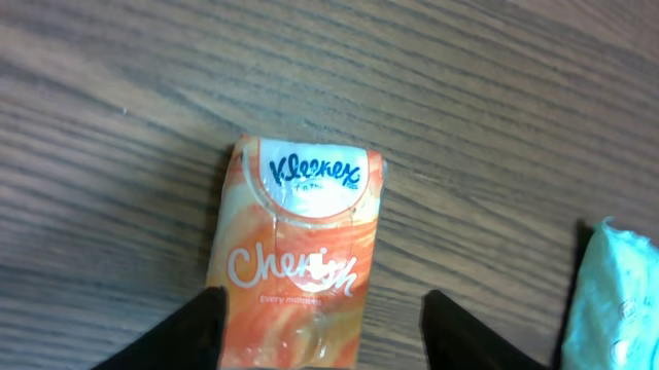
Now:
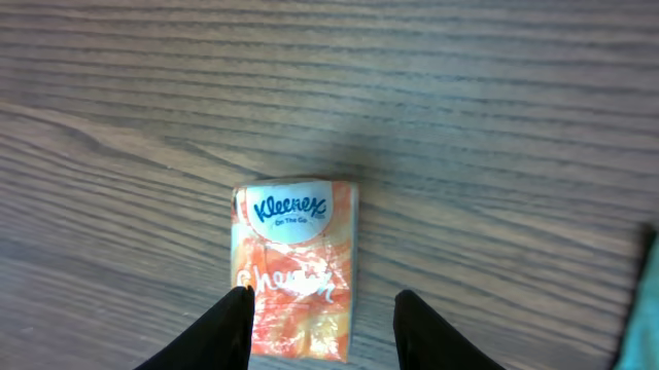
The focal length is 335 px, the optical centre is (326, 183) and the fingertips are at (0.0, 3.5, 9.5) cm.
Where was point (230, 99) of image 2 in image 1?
[229, 37]
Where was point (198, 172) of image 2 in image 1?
[172, 124]
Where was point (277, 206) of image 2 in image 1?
[302, 167]
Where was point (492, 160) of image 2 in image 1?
[487, 155]
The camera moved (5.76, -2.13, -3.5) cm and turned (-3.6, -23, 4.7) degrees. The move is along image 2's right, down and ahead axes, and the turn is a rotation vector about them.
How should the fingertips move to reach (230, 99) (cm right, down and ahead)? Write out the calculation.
Match in image 1: (229, 37)
Lens distortion: small
Corrected for the turn = (229, 37) rotated by (3.6, 23, -4.7) degrees = (353, 20)
Shift in x = 353 - 230 = 123 px
Pixels from centre = 353 - 326 = 27 px
Depth = (focal length · move right - pixels from centre · move ahead) / shift = (335 · 5.76 - 27 · (-3.5)) / 123 = (1929.6 - (-94.5)) / 123 = 2024.1 / 123 = 16.5 cm
Right of the camera = (x - centre x) · depth / focal length = (230 - 326) · 16.5 / 335 = -4.7 cm
Down from the camera = (y - centre y) · depth / focal length = (99 - 183) · 16.5 / 335 = -4.1 cm
Offset = (right, down, depth) - fingertips = (-4.7, -4.1, 16.5) - (0.0, 3.5, 9.5) = (-4.7, -7.6, 7.0) cm
Between the fingers? no
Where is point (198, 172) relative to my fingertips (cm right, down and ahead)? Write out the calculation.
Match in image 1: (172, 124)
Lens distortion: small
Corrected for the turn = (172, 124) rotated by (3.6, 23, -4.7) degrees = (311, 115)
Shift in x = 311 - 198 = 113 px
Pixels from centre = 311 - 326 = -15 px
Depth = (focal length · move right - pixels from centre · move ahead) / shift = (335 · 5.76 - (-15) · (-3.5)) / 113 = (1929.6 - 52.5) / 113 = 1877.1 / 113 = 16.6 cm
Right of the camera = (x - centre x) · depth / focal length = (198 - 326) · 16.6 / 335 = -6.3 cm
Down from the camera = (y - centre y) · depth / focal length = (172 - 183) · 16.6 / 335 = -0.5 cm
Offset = (right, down, depth) - fingertips = (-6.3, -0.5, 16.6) - (0.0, 3.5, 9.5) = (-6.3, -4.0, 7.1) cm
Between the fingers? no
